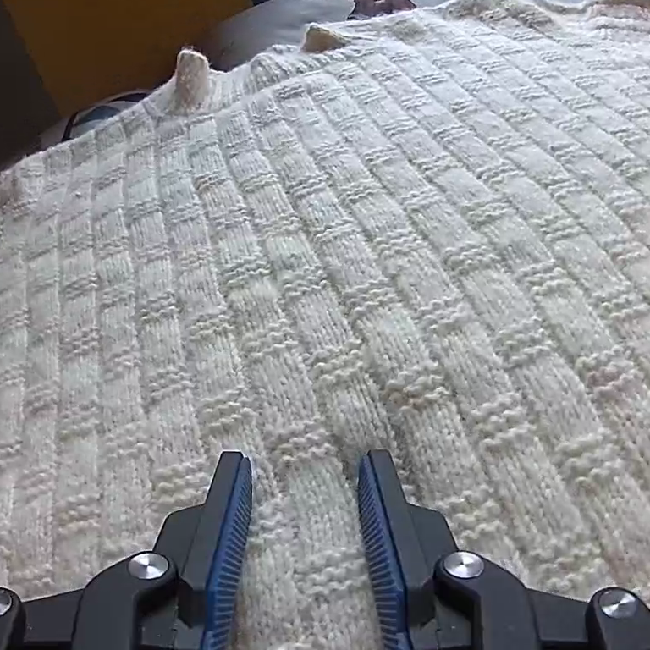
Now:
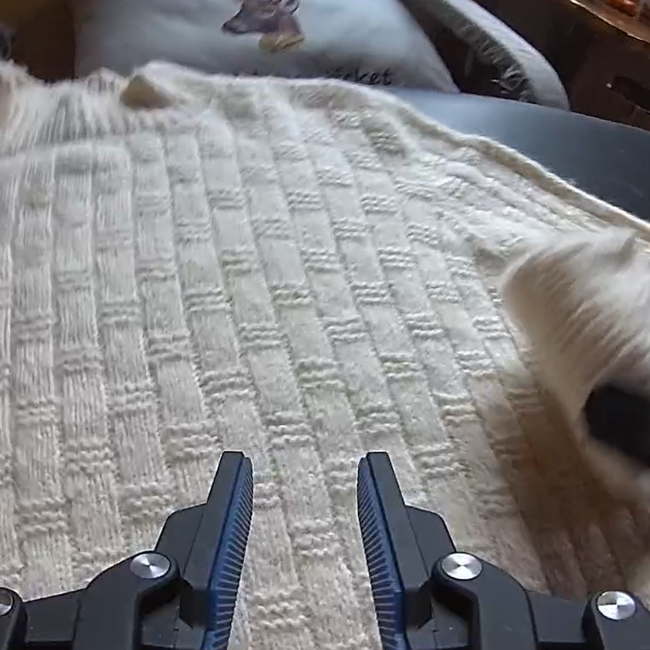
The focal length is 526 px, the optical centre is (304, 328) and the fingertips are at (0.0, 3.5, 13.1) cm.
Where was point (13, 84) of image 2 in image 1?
[204, 62]
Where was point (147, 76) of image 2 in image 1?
[321, 28]
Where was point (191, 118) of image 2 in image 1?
[371, 45]
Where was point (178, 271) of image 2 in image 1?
[416, 124]
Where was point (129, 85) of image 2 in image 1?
[308, 38]
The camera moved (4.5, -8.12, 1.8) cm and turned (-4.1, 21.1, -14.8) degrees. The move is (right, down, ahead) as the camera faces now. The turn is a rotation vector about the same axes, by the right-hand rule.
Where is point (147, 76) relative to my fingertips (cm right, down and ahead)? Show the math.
In image 1: (321, 28)
Lens distortion: too large to triangulate
Estimated depth ≈ 27.1 cm
Right of the camera ≈ -9.1 cm
Down from the camera ≈ -14.6 cm
Offset = (right, down, depth) - fingertips = (-9.1, -14.6, 27.1) - (0.0, 3.5, 13.1) = (-9.1, -18.1, 14.0) cm
Is that point where the fingertips would close? no
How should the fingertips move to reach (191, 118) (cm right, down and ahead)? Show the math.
In image 1: (371, 45)
Lens distortion: too large to triangulate
Estimated depth ≈ 27.2 cm
Right of the camera ≈ -6.3 cm
Down from the camera ≈ -11.7 cm
Offset = (right, down, depth) - fingertips = (-6.3, -11.7, 27.2) - (0.0, 3.5, 13.1) = (-6.3, -15.2, 14.1) cm
Is that point where the fingertips would close? no
